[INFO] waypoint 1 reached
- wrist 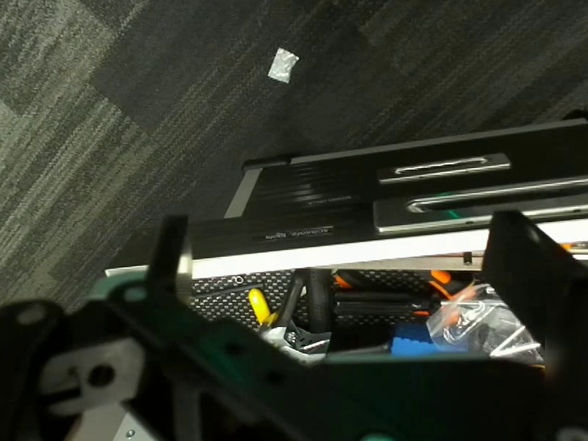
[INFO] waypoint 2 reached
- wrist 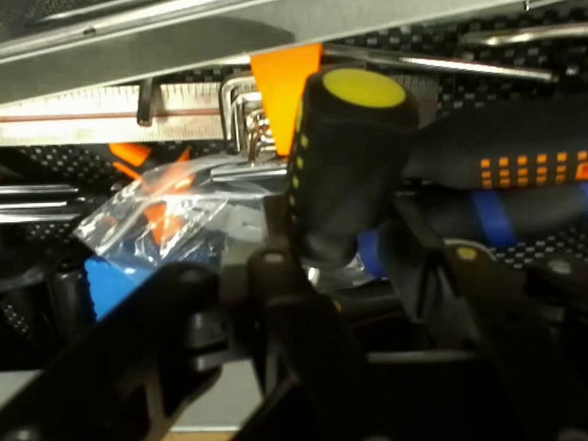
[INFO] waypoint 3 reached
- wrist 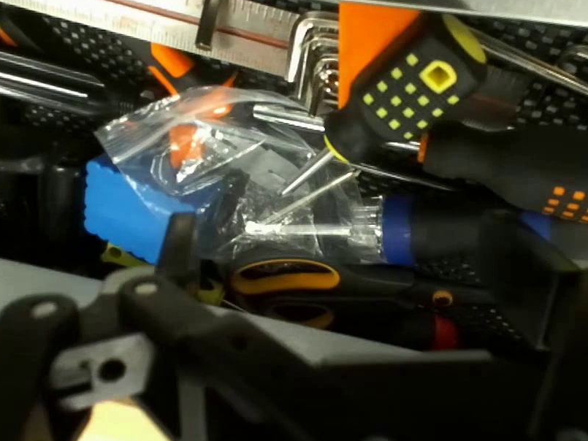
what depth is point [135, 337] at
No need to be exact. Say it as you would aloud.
Four inches.
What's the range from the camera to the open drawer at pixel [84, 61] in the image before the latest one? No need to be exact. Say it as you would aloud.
Eight inches.
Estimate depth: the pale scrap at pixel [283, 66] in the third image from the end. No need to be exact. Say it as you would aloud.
Forty-six inches.
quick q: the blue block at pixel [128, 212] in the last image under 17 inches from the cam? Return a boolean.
True
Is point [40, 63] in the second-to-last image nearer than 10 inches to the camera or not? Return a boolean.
True
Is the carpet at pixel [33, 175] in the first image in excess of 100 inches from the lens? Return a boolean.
False
